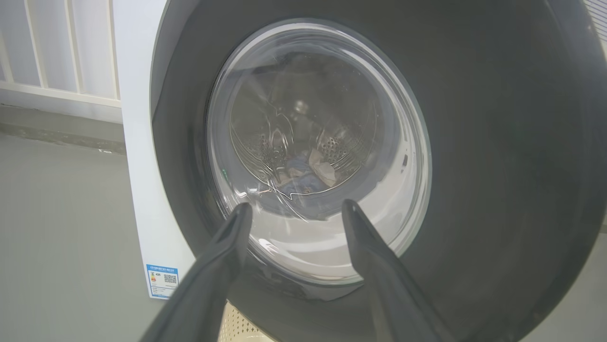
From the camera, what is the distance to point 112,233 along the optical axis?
0.708m

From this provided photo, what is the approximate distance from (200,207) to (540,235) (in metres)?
0.409

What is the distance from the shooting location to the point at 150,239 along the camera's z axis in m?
0.457

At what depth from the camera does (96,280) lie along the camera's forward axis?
565mm

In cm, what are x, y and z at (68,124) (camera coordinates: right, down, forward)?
(-122.5, -30.4, 112.8)

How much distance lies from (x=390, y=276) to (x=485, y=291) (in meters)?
0.162

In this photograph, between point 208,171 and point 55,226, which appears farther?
point 55,226

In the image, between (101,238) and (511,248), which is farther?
(101,238)

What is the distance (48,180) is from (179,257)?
33.63 inches

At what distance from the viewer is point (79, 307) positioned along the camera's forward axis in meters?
0.497

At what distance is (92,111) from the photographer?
1190 mm

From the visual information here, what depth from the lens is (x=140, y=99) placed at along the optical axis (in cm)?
33.7

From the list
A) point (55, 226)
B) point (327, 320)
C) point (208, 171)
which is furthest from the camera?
point (55, 226)

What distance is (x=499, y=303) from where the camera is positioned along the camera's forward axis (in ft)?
0.537

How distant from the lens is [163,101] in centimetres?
30.6

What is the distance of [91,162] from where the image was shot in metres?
1.020

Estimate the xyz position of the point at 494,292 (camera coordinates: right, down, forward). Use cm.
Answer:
(13.9, 8.0, 16.5)

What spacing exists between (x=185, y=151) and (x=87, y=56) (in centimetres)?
116.2

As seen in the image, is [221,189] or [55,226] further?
[55,226]

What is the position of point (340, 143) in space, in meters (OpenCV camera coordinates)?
(0.062, -0.070, 0.411)

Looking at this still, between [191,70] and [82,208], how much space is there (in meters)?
0.819

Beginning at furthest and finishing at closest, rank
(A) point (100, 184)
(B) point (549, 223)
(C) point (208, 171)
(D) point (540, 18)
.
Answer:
(A) point (100, 184) > (C) point (208, 171) > (B) point (549, 223) > (D) point (540, 18)
